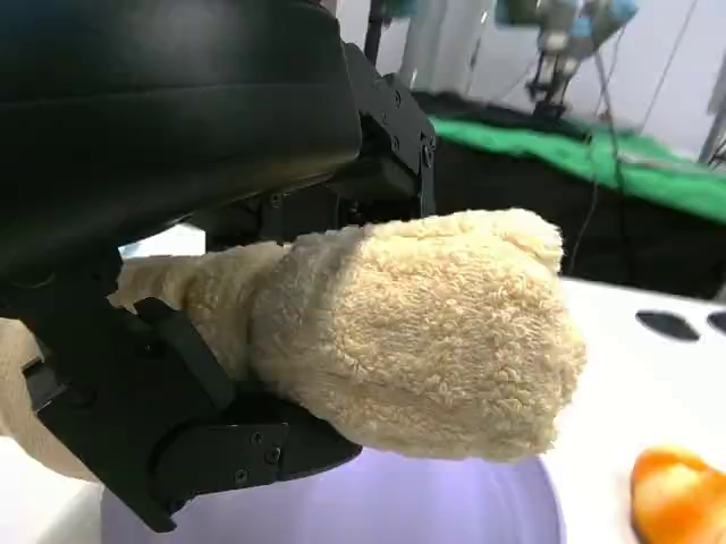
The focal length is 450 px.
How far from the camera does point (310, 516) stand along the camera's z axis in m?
0.199

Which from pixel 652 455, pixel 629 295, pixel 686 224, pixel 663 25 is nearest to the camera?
pixel 652 455

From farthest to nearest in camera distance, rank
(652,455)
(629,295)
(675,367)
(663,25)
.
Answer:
(663,25) → (629,295) → (675,367) → (652,455)

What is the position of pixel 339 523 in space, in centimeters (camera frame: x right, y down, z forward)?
(-1.3, 11.1, 19.7)

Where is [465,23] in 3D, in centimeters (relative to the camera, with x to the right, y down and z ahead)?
(34.5, -90.0, 158.4)

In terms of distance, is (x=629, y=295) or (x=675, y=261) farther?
(x=675, y=261)

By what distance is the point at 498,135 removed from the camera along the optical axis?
809mm

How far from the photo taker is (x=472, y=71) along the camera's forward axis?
5.377 ft

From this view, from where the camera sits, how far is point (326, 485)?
0.702 feet

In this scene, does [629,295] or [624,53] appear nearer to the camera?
[629,295]

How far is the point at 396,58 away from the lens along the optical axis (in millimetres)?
1469

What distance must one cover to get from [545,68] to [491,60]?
0.656 metres

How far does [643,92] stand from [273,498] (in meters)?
1.771

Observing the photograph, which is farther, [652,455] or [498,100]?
[498,100]

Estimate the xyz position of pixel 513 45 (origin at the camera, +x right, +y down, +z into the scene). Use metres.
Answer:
(0.510, -0.810, 1.567)

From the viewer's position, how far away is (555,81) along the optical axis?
1038 mm

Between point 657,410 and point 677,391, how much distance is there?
1.60 inches

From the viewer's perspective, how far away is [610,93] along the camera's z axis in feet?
4.972

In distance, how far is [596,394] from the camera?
31.4 cm

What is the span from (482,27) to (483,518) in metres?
1.732

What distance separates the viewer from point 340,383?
91mm

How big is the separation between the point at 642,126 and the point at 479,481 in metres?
1.699

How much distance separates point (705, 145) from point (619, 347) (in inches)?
38.88
